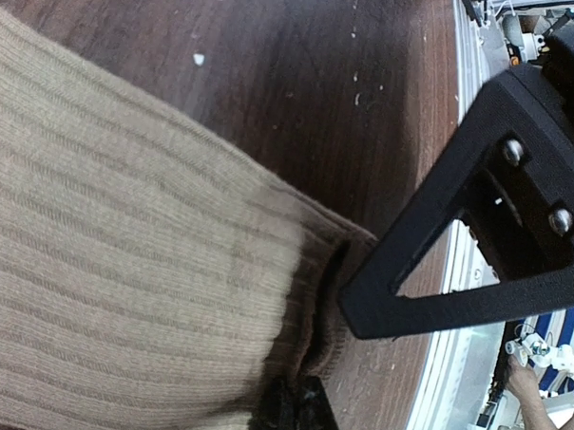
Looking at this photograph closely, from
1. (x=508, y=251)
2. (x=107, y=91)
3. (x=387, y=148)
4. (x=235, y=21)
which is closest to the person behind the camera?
(x=107, y=91)

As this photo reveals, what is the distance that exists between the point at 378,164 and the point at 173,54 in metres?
0.094

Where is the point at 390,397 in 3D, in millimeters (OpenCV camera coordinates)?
(59, 104, 156)

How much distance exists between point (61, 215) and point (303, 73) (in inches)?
3.20

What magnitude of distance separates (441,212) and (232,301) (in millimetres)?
59

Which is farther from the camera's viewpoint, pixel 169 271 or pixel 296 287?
pixel 296 287

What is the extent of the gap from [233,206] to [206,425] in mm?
62

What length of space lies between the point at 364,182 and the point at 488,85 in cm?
6.3

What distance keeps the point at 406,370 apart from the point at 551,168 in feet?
0.501

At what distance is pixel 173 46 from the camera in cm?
6.6

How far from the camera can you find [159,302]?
0.214ft

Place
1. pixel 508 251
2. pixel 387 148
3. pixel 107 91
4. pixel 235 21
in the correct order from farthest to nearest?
pixel 387 148
pixel 508 251
pixel 235 21
pixel 107 91

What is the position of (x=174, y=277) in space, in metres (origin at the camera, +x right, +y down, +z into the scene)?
(-0.025, 0.014, 0.068)

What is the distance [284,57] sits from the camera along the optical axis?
3.59 inches

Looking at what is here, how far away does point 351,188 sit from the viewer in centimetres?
11.7

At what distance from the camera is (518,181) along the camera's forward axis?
0.227 feet

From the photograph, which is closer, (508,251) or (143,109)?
(143,109)

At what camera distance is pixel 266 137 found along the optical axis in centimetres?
8.8

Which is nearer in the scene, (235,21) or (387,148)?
(235,21)

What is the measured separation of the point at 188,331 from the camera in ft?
0.231

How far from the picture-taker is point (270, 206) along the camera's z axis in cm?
8.7

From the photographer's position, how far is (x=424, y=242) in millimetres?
79

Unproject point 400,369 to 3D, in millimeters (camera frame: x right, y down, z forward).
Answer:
(65, 89, 162)
